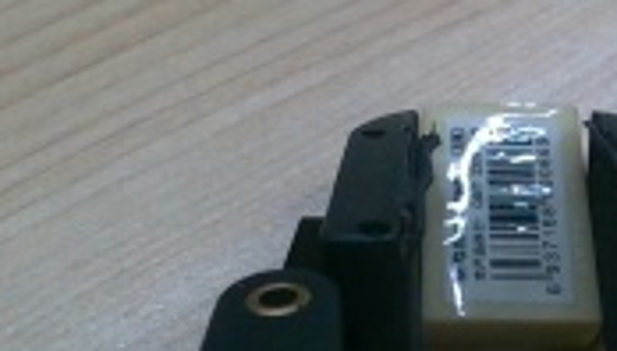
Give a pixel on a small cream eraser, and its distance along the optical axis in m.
(512, 225), 0.09m

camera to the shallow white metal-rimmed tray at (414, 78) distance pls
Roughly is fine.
shallow white metal-rimmed tray not found

